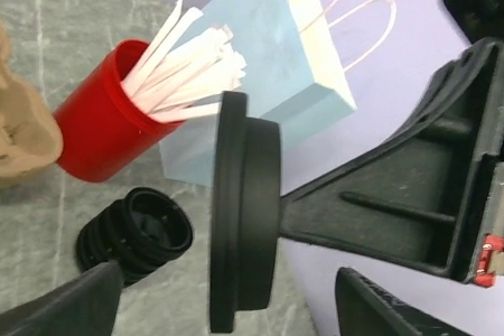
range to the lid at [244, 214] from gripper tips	0.8 inches
